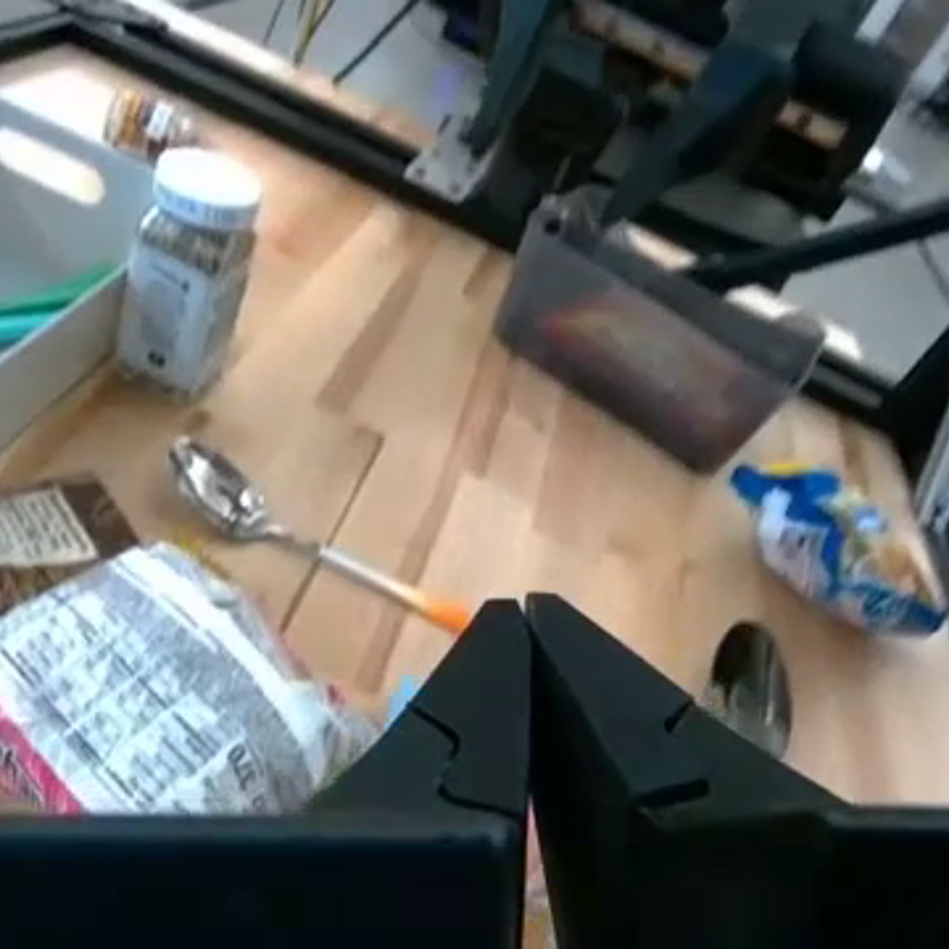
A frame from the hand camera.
Operator: If I add a logo on one half, which half makes it overlap the spice jar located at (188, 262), left or right?
Robot: Left
Operator: If only the right half of the picture were kept, would the spice jar be cropped out?
Robot: Yes
